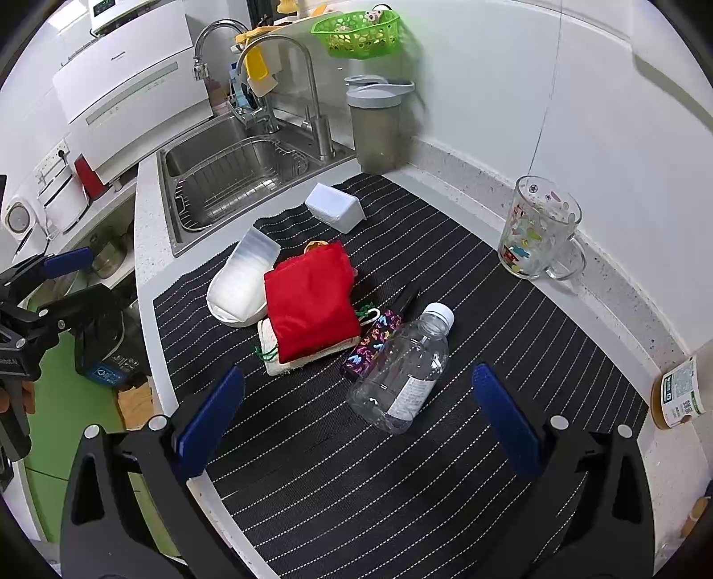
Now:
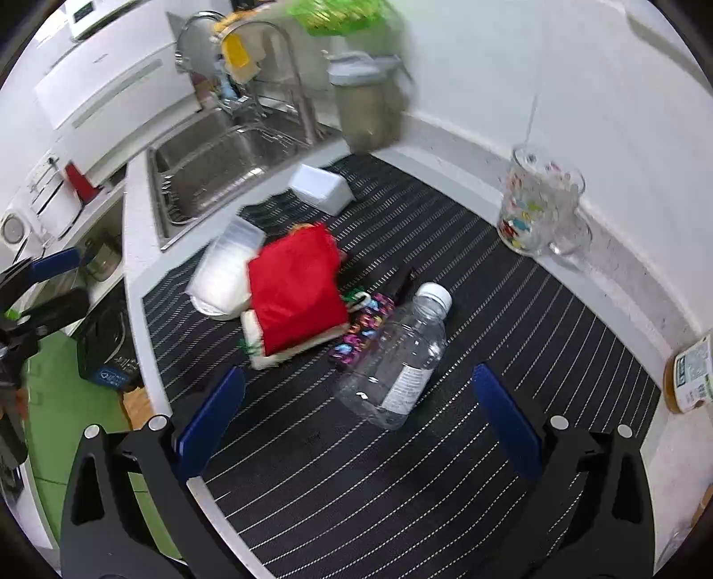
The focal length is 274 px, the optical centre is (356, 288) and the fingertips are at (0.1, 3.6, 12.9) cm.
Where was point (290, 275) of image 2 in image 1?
[306, 289]
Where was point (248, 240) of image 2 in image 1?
[264, 252]
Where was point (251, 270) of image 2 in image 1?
[267, 282]
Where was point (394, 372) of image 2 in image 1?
[400, 381]
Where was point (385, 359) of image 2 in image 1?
[392, 370]
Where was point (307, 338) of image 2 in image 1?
[321, 349]
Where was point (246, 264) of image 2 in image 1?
[262, 275]
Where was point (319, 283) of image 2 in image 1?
[333, 298]
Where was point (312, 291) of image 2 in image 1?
[326, 305]
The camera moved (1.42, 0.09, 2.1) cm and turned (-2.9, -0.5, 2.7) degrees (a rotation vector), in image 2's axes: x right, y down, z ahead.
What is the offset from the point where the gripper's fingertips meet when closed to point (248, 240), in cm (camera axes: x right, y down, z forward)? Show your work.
In image 1: (264, 252)
Lens distortion: too large to triangulate
Depth ≈ 29.1 cm
Right of the camera ≈ -12.2 cm
Down from the camera ≈ -5.5 cm
From the fingertips = (right, down, depth) − fingertips = (-12.2, -5.5, 29.1) − (0.1, 3.6, 12.9) = (-12.3, -9.1, 16.2) cm
If I closed now, would that point be between the fingertips? no
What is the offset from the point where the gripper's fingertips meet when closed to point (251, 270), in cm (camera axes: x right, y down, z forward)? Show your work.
In image 1: (267, 282)
Lens distortion: too large to triangulate
Depth ≈ 25.7 cm
Right of the camera ≈ -10.4 cm
Down from the camera ≈ -1.8 cm
From the fingertips = (right, down, depth) − fingertips = (-10.4, -1.8, 25.7) − (0.1, 3.6, 12.9) = (-10.5, -5.4, 12.8) cm
If I closed now, would that point be between the fingertips? no
